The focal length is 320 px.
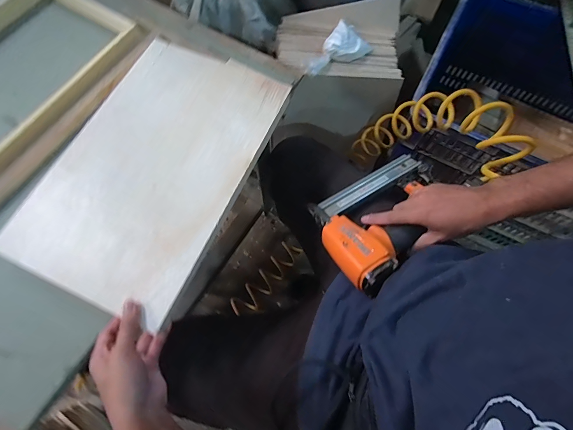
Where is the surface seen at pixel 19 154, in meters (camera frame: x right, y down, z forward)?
(-0.386, -0.087, 0.449)

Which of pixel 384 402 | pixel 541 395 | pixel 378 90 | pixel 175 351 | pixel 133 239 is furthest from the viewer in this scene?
pixel 378 90

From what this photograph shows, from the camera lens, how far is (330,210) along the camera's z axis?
50.8 centimetres

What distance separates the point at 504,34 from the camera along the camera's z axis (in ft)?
2.796

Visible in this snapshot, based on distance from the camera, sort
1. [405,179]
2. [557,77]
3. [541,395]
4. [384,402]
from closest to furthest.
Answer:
1. [541,395]
2. [384,402]
3. [405,179]
4. [557,77]

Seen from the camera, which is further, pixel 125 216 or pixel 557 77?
pixel 557 77

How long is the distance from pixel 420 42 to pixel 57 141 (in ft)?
3.512

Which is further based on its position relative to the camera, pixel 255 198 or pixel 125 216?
pixel 255 198

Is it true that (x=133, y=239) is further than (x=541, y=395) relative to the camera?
Yes

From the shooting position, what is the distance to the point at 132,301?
0.374 metres

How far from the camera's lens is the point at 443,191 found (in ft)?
1.423

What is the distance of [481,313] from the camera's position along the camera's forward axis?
27.6cm

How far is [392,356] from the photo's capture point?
12.67 inches

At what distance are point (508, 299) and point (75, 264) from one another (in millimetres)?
457

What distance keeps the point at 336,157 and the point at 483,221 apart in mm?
271

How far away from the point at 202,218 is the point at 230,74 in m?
0.239

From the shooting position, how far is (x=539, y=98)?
94.0 cm

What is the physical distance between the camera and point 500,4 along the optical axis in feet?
2.567

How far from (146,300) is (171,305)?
0.032 m

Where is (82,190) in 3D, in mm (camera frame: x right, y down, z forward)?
(-274, -33, 423)

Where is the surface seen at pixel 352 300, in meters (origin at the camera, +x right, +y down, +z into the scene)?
(0.087, 0.113, 0.432)

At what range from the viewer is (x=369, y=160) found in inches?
32.32

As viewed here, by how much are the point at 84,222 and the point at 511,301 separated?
1.541 ft
